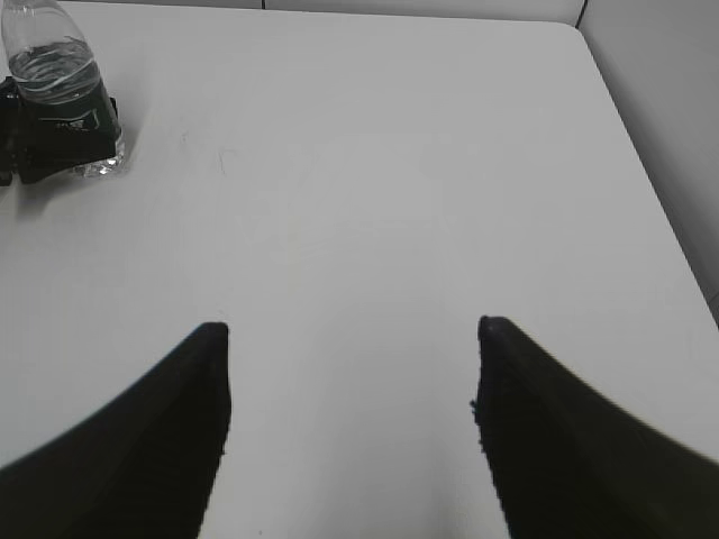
Tell me the distance between the camera and the spot at x=121, y=47. Measure in cm. Answer in JSON. Answer: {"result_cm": 62.2}
How long would a straight line from the spot at x=625, y=37 to the spot at x=312, y=188 be? Measure in cm. Answer in JSON. Answer: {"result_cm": 41.8}
Between the spot at x=673, y=410 and the spot at x=443, y=89, what's closest to the camera? Answer in JSON. Answer: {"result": "spot at x=673, y=410"}
